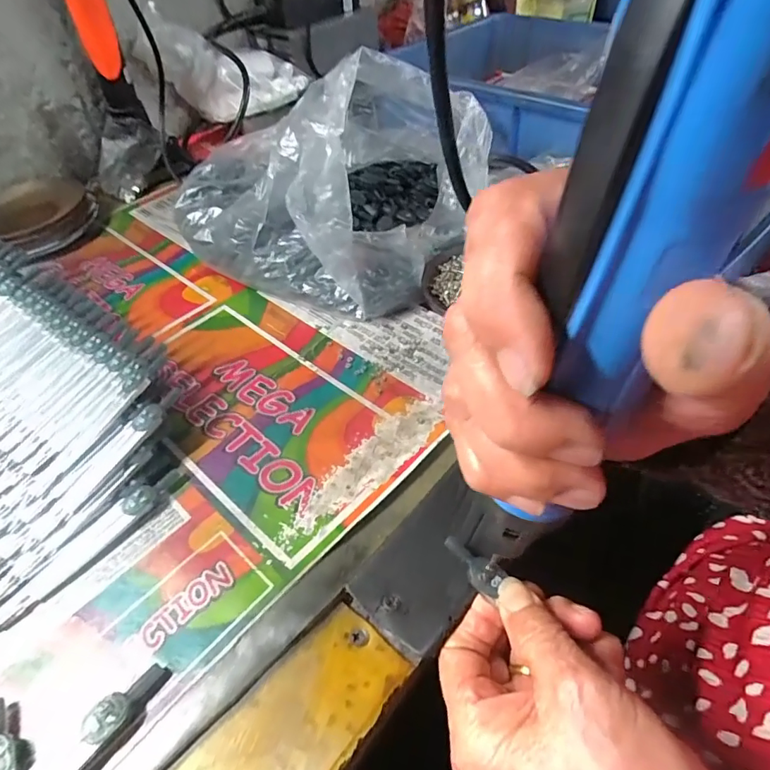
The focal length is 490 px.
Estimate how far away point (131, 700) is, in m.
0.203
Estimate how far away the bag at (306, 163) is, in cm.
42.9
